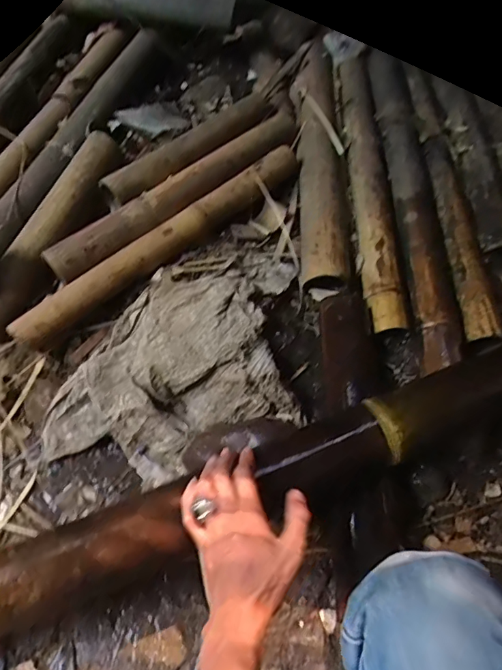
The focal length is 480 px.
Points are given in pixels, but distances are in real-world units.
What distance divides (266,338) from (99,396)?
26.4cm

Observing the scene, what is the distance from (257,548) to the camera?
1.439ft

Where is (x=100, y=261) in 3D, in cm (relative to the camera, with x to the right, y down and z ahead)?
(-24.0, -11.7, 76.1)

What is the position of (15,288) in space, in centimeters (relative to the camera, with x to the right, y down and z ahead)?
(-37.5, -7.3, 75.9)

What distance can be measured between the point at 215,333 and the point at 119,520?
29.8 centimetres

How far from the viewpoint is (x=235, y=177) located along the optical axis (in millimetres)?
834

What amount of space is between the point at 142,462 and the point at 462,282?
568 millimetres

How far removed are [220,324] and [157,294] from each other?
11.6 cm

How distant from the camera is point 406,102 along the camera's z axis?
93.3 centimetres

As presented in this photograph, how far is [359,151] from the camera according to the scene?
34.67 inches

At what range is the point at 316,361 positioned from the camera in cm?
72.0

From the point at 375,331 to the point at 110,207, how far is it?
50.9cm

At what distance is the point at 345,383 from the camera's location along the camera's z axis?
0.714m

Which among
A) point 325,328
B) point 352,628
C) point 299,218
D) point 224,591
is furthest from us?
point 299,218

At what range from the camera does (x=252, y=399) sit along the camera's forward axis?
0.702 m

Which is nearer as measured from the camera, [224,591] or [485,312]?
[224,591]

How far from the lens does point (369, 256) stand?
0.786 m

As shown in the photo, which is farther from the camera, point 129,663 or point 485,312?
point 485,312

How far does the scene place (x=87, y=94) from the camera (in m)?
0.925

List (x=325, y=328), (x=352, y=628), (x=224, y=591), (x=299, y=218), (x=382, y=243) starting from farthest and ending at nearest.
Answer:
(x=299, y=218) → (x=382, y=243) → (x=325, y=328) → (x=224, y=591) → (x=352, y=628)

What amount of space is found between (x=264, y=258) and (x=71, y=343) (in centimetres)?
34.0

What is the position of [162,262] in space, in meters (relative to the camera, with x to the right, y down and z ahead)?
(-0.146, -0.120, 0.787)

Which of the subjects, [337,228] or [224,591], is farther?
[337,228]
